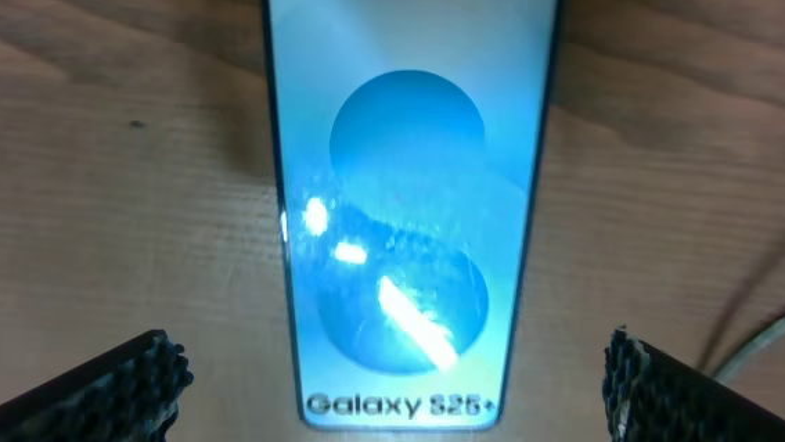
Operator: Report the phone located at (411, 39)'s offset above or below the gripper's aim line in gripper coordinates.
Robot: 59 millimeters up
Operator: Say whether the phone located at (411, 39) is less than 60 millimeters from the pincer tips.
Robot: Nope
